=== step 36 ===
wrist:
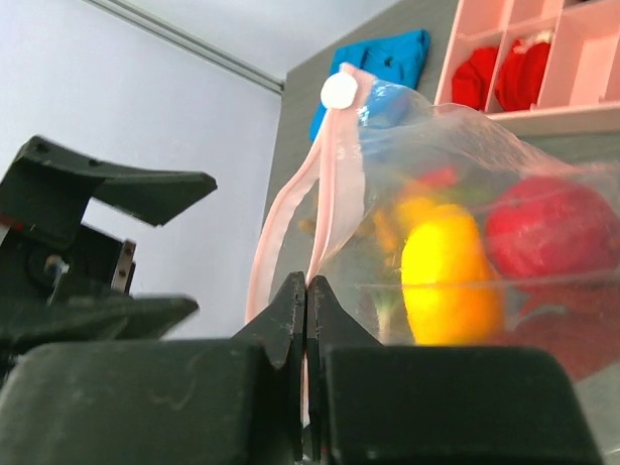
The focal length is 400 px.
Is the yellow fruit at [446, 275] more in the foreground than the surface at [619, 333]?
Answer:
yes
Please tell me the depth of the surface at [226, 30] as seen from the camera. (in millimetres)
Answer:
about 891 mm
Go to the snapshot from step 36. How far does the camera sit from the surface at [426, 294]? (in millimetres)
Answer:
about 228 mm
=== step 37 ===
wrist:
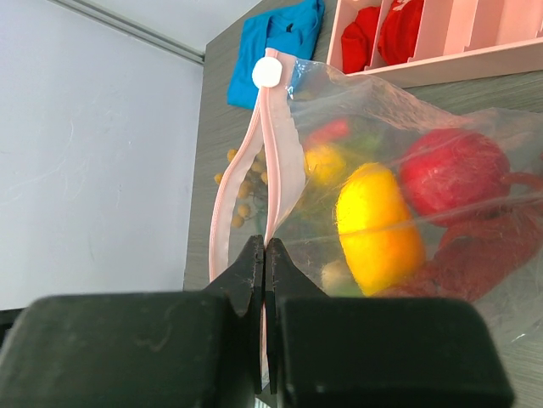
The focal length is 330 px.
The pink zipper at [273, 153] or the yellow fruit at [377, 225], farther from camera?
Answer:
the yellow fruit
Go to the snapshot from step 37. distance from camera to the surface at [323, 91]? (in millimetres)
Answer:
about 192 mm
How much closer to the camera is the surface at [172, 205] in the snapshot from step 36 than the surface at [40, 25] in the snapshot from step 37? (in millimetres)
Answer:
474 mm
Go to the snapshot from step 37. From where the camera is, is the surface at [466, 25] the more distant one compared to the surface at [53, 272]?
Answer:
no
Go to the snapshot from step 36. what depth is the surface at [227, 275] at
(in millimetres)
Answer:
about 985 mm
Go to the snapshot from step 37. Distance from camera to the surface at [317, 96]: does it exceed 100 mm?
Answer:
yes
